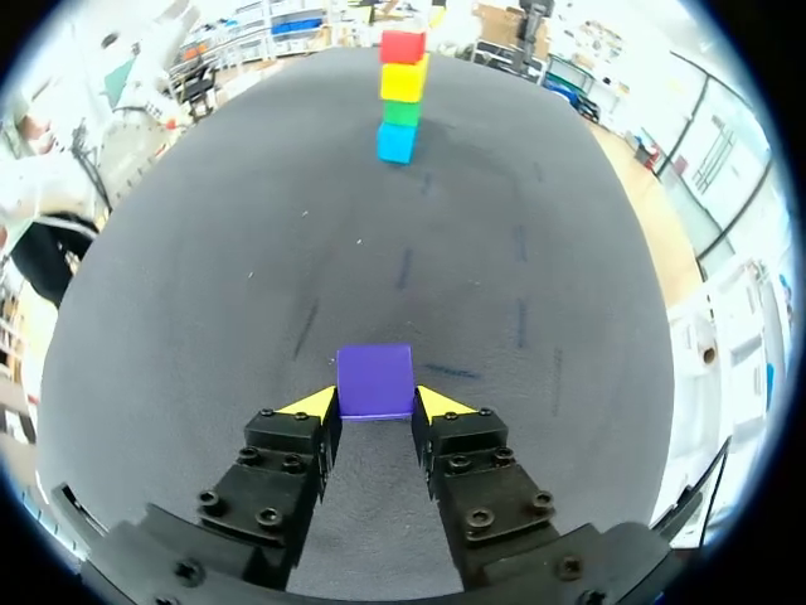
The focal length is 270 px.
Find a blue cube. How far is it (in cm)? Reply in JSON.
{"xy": [396, 139], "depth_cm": 20.7}
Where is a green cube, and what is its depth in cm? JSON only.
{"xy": [401, 114], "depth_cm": 18.8}
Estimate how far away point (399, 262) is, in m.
0.173
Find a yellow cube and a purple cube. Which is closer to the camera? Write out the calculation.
Yellow cube: at (401, 81), depth ≈ 16.1 cm
Purple cube: at (373, 372), depth ≈ 9.7 cm
Comparison: 9.7 < 16.1
Answer: purple cube
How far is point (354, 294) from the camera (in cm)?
16.2
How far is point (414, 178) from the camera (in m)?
0.214
